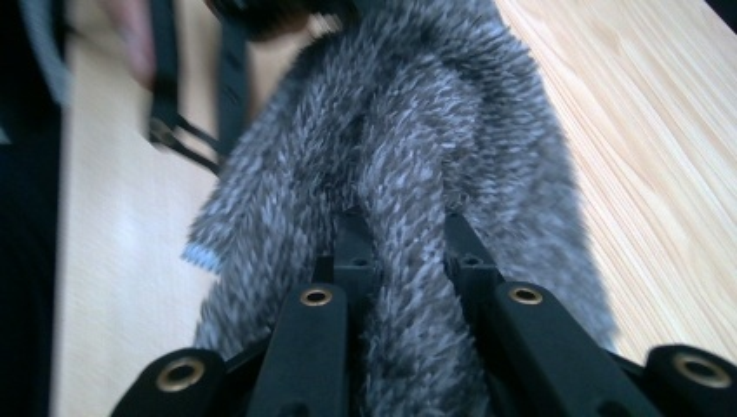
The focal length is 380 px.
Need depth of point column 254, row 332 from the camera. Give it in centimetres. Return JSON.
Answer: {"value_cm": 8.5}
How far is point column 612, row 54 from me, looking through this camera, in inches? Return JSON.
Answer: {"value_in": 13.1}
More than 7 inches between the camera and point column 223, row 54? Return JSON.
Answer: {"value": false}
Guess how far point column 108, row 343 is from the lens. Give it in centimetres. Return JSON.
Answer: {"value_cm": 15.6}
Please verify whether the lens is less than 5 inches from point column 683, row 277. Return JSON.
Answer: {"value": false}
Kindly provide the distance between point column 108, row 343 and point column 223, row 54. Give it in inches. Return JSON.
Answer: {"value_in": 5.0}
